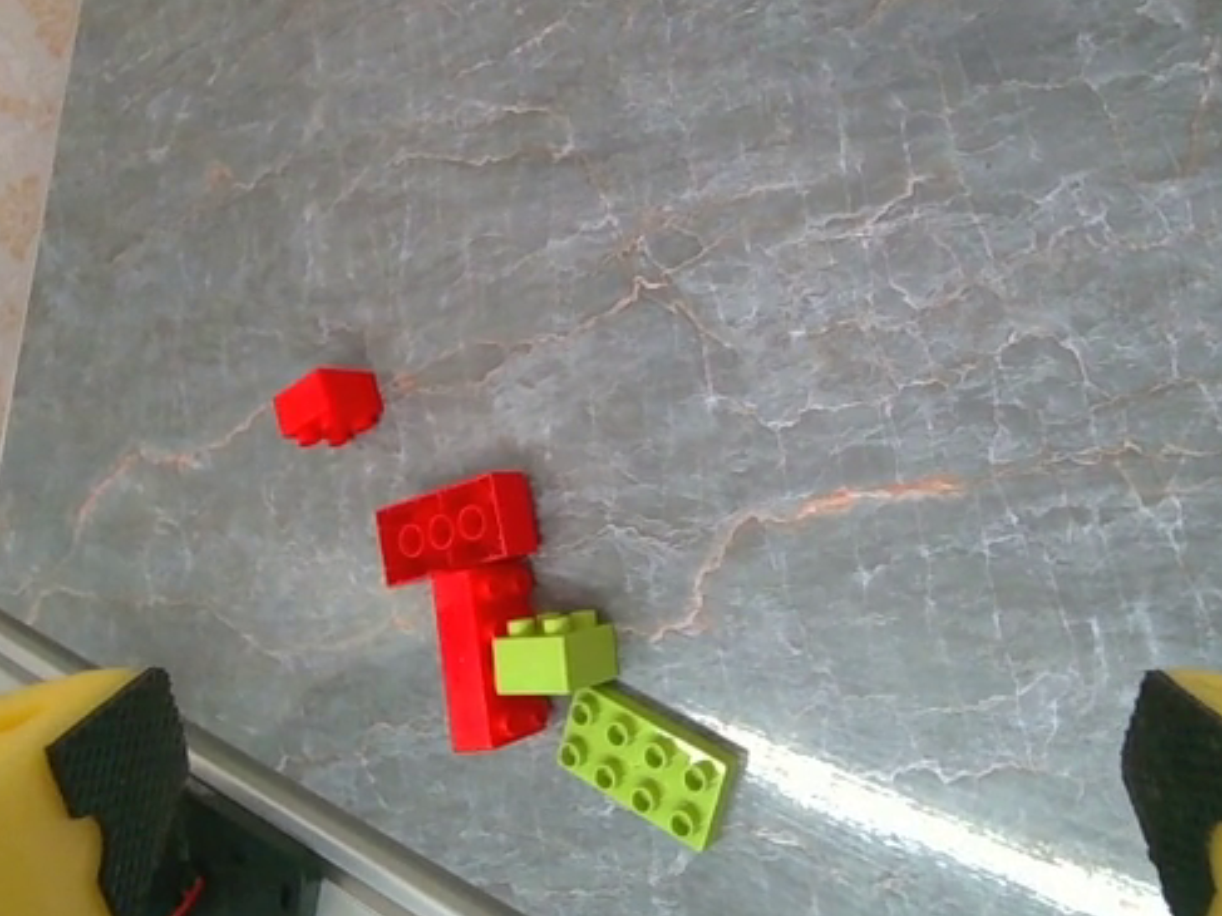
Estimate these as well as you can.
**Could a parallel gripper set to 9.9cm close around the small red lego seen at (x=329, y=405)?**
Yes

**For a two-finger grasp, how wide is the lime plate seen at (x=651, y=764)? Reply in plain English.**
Somewhere near 3.5cm.

**what's the real distance the small red lego seen at (x=329, y=405) to the lime plate seen at (x=651, y=764)
Reply in plain English.**
About 19.2cm.

**Planning a pinch grasp on the small lime lego seen at (x=555, y=651): how wide is it? Reply in plain English.**
That'd be about 2.7cm.

